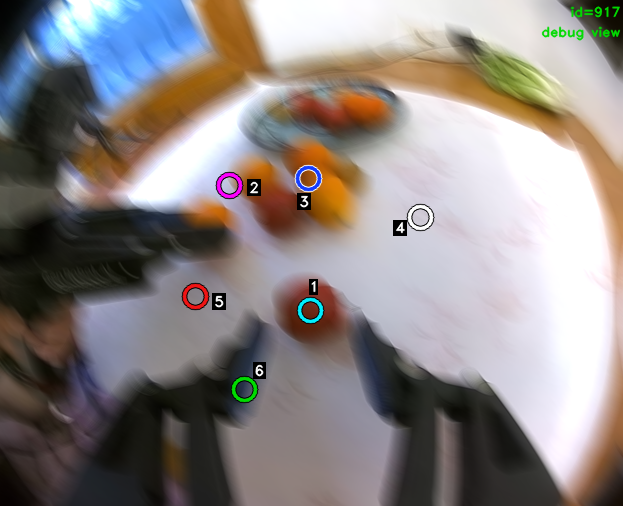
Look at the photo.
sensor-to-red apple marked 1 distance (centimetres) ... 11.1
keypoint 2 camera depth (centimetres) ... 21.3
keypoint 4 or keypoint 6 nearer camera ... keypoint 6
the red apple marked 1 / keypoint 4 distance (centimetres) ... 10.2
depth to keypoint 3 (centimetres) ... 16.9
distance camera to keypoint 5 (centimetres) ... 16.0
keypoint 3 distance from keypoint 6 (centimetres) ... 14.4
